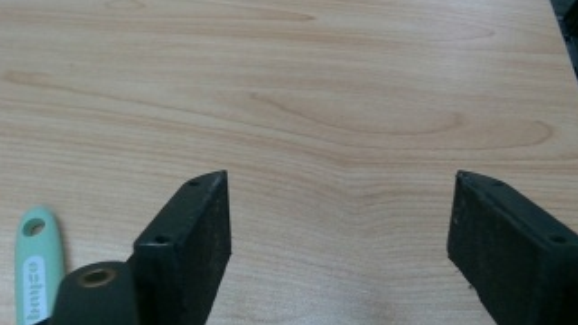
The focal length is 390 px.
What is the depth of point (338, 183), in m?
0.17
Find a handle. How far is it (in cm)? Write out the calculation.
Position in the image: (38, 269)
Opposite edges: (15, 268), (64, 268)
Size in the image = 64 − 15 = 49 px
Actual size ≈ 1.6 cm
Depth = focal length × actual size / size in the image = 390 × 1.6 / 49 = 12.7 cm
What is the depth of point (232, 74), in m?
0.19
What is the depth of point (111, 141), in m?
0.17
